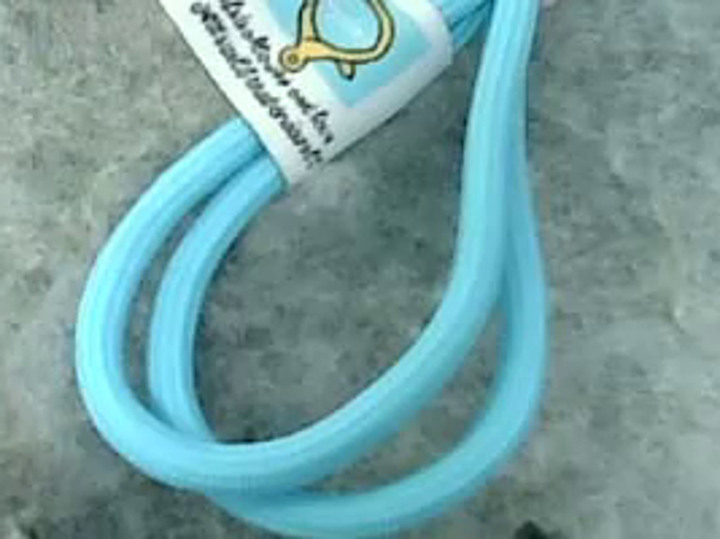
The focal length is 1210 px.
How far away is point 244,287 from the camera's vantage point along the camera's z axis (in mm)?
164

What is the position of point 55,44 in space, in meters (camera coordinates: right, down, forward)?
(-0.043, -0.032, 0.174)

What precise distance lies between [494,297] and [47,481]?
6.2 cm

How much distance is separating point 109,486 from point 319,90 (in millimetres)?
57

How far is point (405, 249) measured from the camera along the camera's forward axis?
0.552 feet

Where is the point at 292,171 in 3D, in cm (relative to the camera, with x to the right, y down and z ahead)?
(-0.8, -1.2, 15.4)

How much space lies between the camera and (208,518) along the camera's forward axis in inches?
6.11

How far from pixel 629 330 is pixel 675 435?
0.01 metres

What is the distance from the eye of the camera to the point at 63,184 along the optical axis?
0.17 metres

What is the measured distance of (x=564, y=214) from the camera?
6.22 inches

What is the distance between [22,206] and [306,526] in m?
0.06

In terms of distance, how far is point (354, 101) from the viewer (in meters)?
0.15

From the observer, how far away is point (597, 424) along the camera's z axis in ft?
0.49

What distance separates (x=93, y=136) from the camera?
0.558 feet

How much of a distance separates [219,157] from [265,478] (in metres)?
0.04

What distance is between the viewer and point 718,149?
0.17 m

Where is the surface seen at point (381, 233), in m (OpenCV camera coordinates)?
(0.003, -0.005, 0.169)
